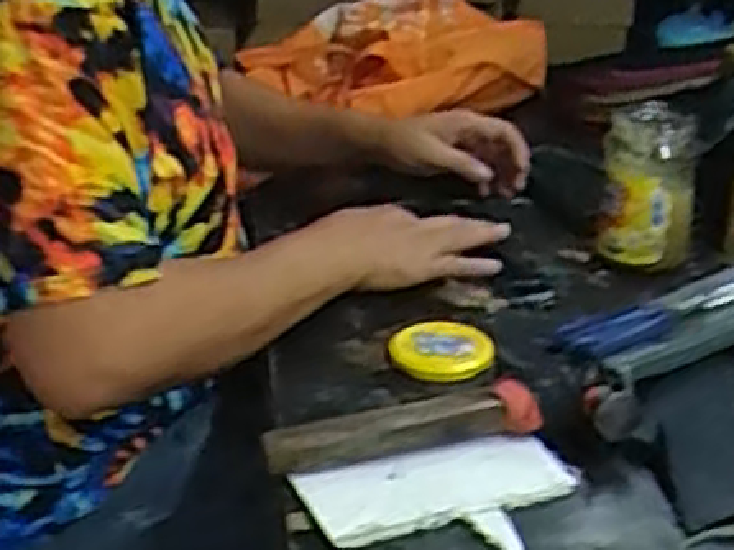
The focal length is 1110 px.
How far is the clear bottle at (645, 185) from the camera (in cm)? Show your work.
Edge pixels: (654, 100), (641, 269)
Real size ≈ 14.1 cm
Size in pixels = √((654 − 641)² + (269 − 100)²) = 169 px
Depth = focal length × real size / size in pixels = 1110 × 14.1 / 169 = 92.6 cm
